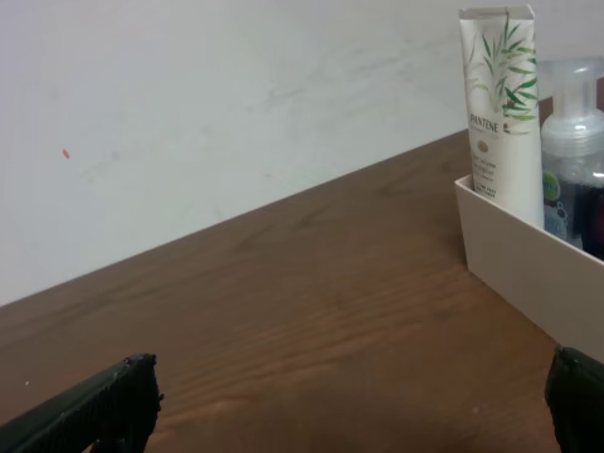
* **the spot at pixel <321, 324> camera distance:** 36.8 cm.
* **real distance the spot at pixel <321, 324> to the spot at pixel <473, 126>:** 21.0 cm.
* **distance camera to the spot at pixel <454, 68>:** 58.7 cm.
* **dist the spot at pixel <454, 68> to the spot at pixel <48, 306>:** 66.2 cm.
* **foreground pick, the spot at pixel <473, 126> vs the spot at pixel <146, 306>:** The spot at pixel <473, 126>.
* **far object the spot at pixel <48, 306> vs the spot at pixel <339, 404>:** The spot at pixel <48, 306>.
